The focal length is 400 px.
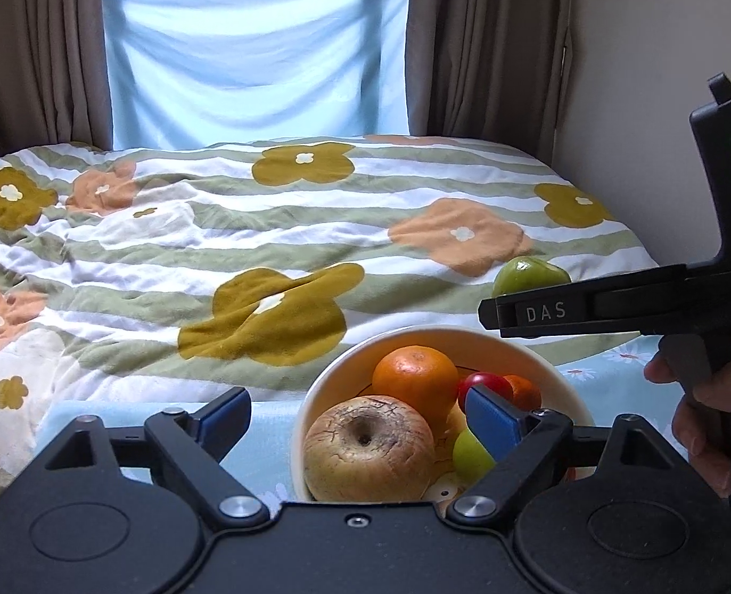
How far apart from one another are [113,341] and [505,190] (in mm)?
941

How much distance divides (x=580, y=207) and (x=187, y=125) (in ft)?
4.399

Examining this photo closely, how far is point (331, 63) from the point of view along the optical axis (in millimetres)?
1254

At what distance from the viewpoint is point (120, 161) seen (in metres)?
0.993

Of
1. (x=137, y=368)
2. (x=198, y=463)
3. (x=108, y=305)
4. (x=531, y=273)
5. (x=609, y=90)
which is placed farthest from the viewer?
(x=609, y=90)

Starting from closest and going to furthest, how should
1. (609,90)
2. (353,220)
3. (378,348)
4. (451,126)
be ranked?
(378,348)
(353,220)
(609,90)
(451,126)

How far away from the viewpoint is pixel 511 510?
6.3 cm

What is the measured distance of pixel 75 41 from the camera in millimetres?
856

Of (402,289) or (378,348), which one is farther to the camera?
(402,289)

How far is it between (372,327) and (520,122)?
1.136m

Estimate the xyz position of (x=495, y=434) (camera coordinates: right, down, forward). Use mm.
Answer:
(43, 45, 119)

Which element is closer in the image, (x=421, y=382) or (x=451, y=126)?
(x=421, y=382)

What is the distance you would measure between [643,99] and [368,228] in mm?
879

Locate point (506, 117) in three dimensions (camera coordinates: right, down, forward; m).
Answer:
(0.516, -0.657, 1.287)

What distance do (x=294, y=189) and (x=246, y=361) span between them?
0.507 meters

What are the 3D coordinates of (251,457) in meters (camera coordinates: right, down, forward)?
(-0.077, 0.109, 0.247)

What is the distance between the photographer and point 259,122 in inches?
52.21

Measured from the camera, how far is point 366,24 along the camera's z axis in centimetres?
117.2

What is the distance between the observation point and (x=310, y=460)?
193 millimetres

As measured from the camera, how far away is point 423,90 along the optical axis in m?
1.250

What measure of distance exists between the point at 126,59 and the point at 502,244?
141.0 cm

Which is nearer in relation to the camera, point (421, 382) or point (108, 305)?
point (421, 382)

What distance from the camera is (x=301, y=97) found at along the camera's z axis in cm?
130.8
